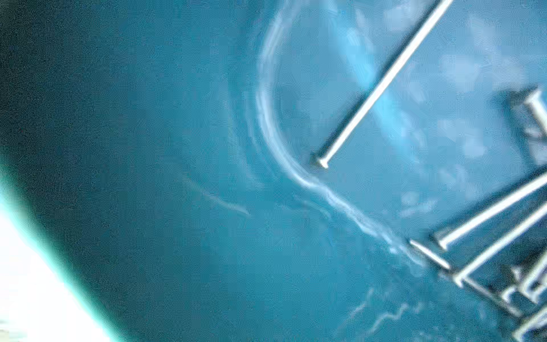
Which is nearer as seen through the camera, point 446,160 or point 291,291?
point 291,291

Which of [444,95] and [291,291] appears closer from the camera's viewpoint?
[291,291]

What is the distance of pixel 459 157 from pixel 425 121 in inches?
0.74

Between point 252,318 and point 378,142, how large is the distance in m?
0.062

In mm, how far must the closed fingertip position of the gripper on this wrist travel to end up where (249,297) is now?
66

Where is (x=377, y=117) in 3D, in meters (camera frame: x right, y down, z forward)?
(0.035, -0.018, 0.062)

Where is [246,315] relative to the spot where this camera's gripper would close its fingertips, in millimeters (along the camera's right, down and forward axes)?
(-5, -27, -61)

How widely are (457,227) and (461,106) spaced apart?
0.147ft

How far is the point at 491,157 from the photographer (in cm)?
6.7

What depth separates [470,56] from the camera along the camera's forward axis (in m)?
0.057

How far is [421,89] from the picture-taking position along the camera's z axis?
2.38 inches

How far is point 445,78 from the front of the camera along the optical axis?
0.194 ft

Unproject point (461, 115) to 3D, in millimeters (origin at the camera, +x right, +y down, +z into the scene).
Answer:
(62, -18, 63)

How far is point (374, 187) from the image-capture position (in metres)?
0.072

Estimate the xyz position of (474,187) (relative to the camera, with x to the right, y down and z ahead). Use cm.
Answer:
(7.5, 0.4, 7.1)

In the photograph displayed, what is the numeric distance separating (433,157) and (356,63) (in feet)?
0.139

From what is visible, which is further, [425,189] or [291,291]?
[425,189]

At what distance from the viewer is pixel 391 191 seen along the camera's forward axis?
0.073 meters

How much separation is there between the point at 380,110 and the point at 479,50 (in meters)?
0.031

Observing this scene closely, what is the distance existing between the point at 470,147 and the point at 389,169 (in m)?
0.027

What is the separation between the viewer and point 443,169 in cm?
6.9

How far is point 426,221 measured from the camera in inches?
3.01

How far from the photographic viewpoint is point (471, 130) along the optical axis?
0.211 ft
